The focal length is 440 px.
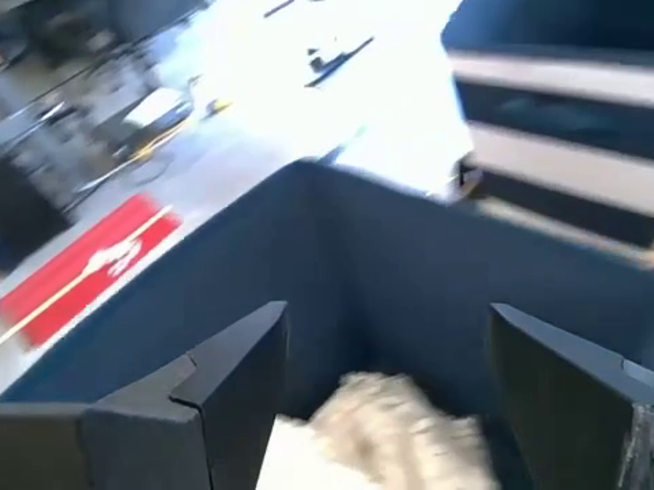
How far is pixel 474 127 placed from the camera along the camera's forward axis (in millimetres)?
486

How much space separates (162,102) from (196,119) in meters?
0.228

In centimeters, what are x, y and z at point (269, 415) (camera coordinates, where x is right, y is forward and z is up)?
(-1.1, 8.6, -3.3)

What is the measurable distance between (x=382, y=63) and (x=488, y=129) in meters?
2.660

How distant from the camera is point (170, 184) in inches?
97.96

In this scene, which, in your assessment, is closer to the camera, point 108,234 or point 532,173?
point 532,173

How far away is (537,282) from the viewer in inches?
9.88

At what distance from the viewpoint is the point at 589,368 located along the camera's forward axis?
68 millimetres

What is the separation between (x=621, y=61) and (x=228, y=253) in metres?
0.332

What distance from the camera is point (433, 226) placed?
0.285 meters

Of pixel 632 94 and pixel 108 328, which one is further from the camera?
pixel 632 94

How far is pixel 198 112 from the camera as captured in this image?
9.917ft

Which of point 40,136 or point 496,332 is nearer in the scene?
point 496,332

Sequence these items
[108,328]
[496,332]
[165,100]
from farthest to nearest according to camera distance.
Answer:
1. [165,100]
2. [108,328]
3. [496,332]

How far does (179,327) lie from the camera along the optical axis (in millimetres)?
319

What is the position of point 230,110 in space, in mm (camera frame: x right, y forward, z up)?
(-631, 2931, 884)

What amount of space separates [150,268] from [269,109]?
269.4 cm

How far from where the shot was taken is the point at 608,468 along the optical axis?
0.061m

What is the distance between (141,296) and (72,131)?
9.566 ft

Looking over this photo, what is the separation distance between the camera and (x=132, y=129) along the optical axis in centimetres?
278.6

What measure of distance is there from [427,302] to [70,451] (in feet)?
1.075

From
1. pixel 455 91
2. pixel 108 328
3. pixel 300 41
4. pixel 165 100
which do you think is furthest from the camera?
pixel 300 41

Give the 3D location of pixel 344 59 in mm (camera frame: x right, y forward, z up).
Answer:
(120, 3084, 1298)
